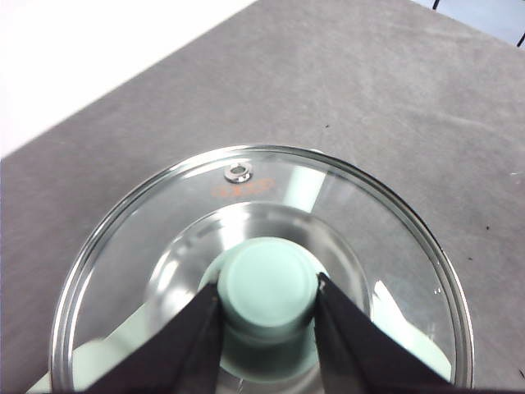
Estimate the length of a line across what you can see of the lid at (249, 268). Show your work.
Physical size ≈ 15.3 cm
Opposite edges: (72, 267), (453, 271)
Size in pixels = √((453 − 72)² + (271 − 267)²) = 381 px
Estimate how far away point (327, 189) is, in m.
0.182
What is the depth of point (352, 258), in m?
0.187
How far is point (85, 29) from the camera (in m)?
0.470
